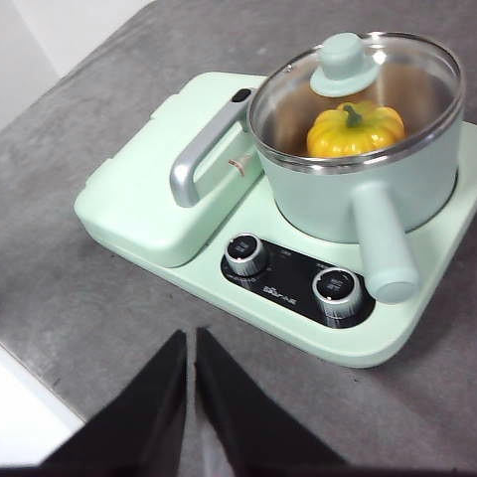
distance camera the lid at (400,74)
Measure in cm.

Around 36.8 centimeters.

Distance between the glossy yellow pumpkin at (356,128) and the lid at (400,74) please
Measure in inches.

Around 2.2 inches.

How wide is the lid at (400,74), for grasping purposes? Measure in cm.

Around 9.9 centimeters.

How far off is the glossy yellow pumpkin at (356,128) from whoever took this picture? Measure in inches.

Around 14.7 inches.

